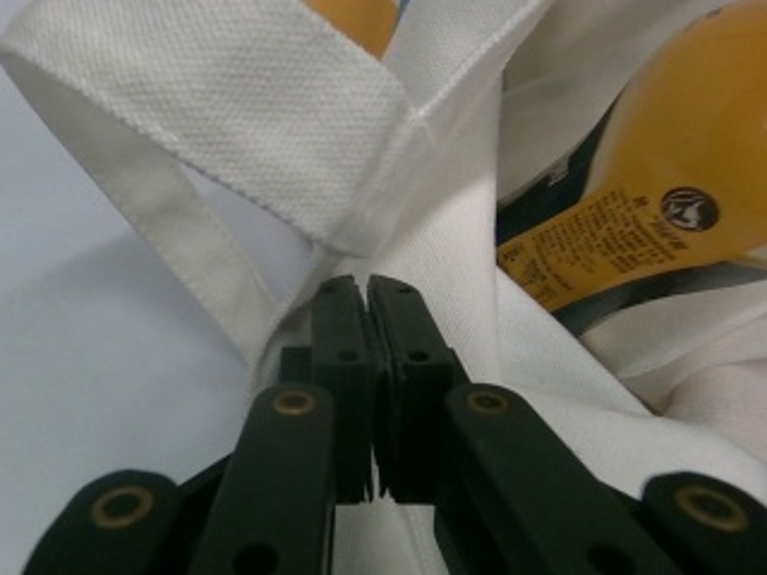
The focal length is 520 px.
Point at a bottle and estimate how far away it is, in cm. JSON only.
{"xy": [672, 209], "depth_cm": 11.0}
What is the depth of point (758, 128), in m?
0.097
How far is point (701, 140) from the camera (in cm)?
10.3
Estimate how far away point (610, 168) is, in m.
0.121
